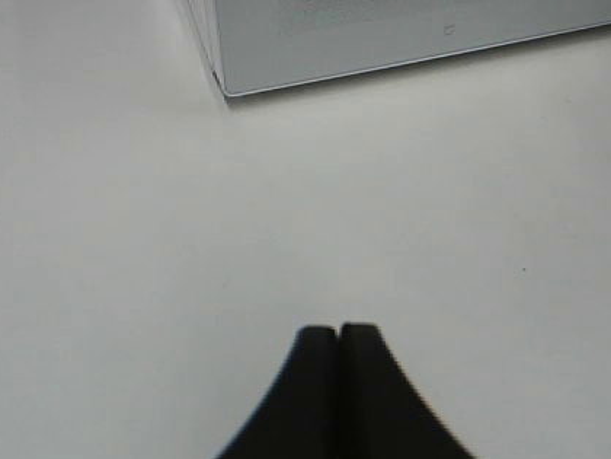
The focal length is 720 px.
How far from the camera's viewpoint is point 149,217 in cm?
46.1

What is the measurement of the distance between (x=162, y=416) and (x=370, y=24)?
0.290 metres

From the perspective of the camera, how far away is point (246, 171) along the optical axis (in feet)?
1.589

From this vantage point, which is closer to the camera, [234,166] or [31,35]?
[234,166]

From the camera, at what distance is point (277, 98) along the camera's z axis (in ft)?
1.733

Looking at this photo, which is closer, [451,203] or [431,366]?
[431,366]

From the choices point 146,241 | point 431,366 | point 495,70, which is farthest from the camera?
point 495,70

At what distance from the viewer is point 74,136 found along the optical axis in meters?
0.505

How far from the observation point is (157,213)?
46.2 centimetres

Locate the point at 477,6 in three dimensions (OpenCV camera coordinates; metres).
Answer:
(0.125, -0.162, 0.511)

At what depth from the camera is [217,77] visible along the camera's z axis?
0.513 metres

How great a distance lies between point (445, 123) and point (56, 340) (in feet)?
0.964

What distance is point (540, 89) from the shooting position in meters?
0.533

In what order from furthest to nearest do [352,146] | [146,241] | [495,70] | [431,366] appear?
1. [495,70]
2. [352,146]
3. [146,241]
4. [431,366]

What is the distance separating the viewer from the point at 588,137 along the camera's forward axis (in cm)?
50.2

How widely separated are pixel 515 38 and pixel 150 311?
34.3 cm

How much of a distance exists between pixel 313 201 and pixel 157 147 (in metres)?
0.118

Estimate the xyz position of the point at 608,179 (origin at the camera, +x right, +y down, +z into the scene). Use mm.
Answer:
(204, -33, 477)

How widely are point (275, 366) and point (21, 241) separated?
17.9 centimetres

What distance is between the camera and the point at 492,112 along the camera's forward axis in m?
0.518

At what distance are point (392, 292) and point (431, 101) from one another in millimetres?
171

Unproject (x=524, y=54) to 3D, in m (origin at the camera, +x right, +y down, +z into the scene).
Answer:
(0.174, -0.139, 0.559)

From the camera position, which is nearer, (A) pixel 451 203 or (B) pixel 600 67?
(A) pixel 451 203
